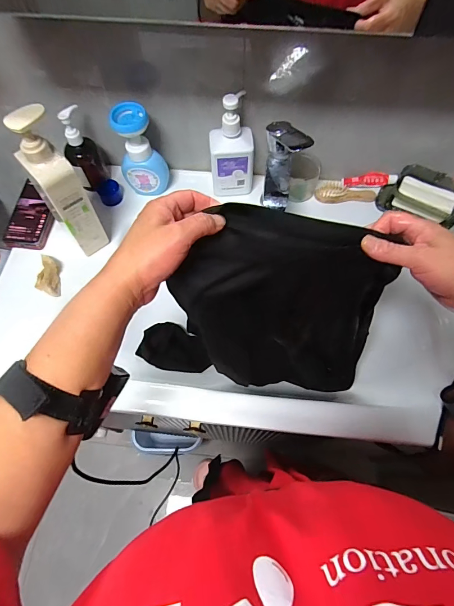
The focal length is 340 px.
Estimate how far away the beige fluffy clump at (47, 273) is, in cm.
62.3
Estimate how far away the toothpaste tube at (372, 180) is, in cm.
70.6
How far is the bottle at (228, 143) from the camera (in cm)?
63.0
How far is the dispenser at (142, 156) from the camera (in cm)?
64.5
